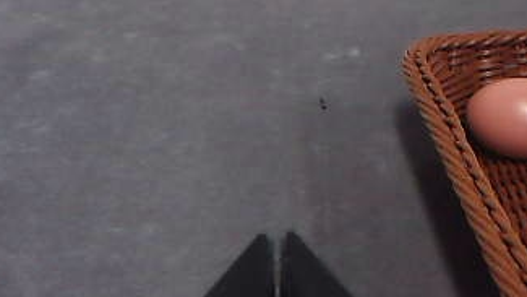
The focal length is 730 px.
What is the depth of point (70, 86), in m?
0.575
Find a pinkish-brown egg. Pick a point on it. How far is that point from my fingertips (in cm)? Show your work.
Where the fingertips would meet: pixel (284, 254), depth ≈ 12.3 cm
Pinkish-brown egg: pixel (522, 117), depth ≈ 40.9 cm
Ahead = object depth − fingertip depth = 40.9 − 12.3 = 28.6 cm
Right of the fingertips ≈ 13.4 cm
Down from the fingertips ≈ -0.7 cm
Distance = √(ahead² + right² + down²) = √(28.6² + 13.4² + (-0.7)²) = 31.6 cm
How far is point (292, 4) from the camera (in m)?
0.707
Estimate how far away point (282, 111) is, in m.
0.522
